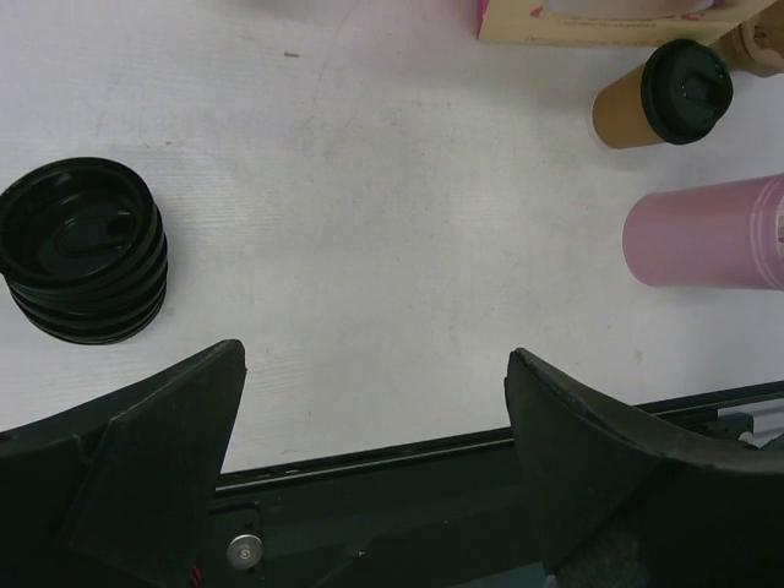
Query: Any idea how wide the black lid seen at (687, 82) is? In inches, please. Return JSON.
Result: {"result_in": 3.3}
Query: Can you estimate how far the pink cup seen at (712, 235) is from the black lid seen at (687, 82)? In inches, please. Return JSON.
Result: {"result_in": 5.3}
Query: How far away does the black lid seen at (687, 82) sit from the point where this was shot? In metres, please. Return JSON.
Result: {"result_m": 0.410}
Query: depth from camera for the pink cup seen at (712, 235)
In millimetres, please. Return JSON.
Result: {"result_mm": 431}
